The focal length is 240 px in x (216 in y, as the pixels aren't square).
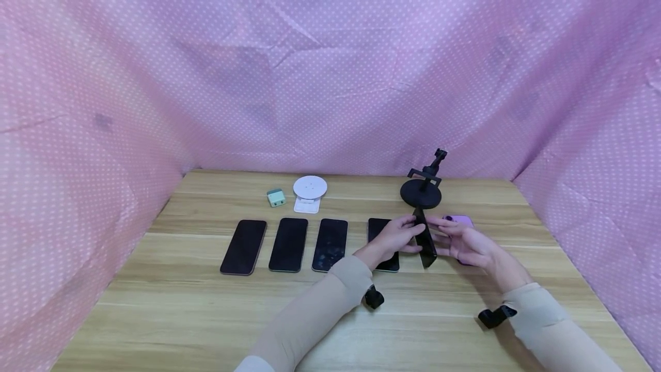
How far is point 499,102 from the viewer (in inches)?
20.96

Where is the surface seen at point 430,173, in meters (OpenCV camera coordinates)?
(0.222, -0.033, 0.553)

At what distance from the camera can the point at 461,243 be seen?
0.52 m

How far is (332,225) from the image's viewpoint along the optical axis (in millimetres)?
591

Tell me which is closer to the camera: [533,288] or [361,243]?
[533,288]

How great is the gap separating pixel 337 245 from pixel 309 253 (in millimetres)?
67

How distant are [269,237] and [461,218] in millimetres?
485

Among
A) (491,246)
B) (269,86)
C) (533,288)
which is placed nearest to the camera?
(533,288)

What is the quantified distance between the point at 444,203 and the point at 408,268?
0.26 meters

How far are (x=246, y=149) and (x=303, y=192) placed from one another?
20.4 centimetres

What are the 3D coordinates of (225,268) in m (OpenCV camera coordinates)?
(-0.232, 0.193, 0.511)

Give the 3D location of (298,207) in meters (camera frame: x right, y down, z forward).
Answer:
(-0.094, 0.062, 0.636)

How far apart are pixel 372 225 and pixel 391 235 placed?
122 mm

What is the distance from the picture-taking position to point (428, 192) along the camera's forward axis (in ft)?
2.19

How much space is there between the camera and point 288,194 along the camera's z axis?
2.162ft

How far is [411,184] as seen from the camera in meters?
0.68

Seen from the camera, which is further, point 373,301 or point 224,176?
point 224,176

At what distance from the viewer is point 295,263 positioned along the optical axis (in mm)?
525

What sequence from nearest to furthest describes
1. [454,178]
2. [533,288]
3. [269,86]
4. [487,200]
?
[533,288] < [269,86] < [487,200] < [454,178]

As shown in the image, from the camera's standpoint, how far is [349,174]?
29.16 inches

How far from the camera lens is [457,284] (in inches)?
19.91

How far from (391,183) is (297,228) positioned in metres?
0.33

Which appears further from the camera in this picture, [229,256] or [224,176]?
[224,176]
